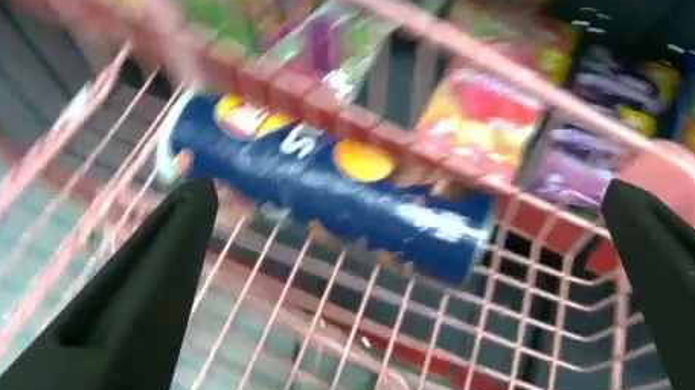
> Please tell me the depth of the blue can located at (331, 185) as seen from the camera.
29.9 cm.
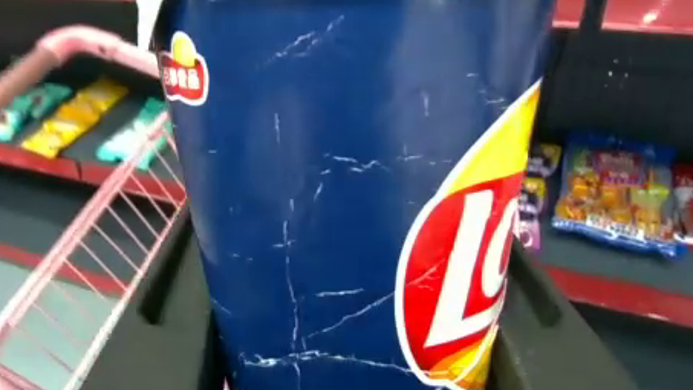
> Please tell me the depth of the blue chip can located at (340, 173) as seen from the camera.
4.9 cm.
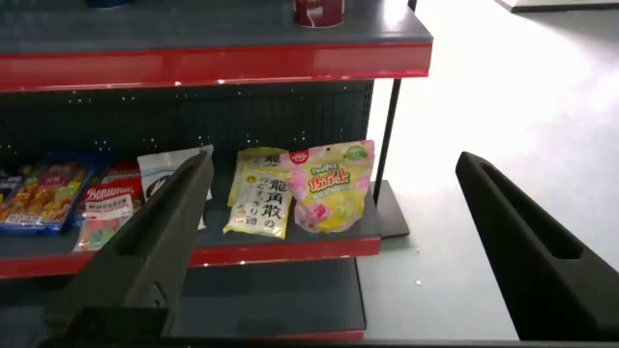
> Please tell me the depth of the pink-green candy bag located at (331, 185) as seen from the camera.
60.4 cm.
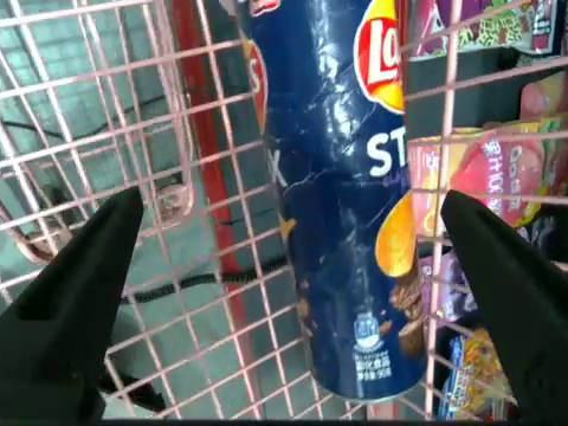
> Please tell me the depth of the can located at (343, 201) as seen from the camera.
16.3 cm.
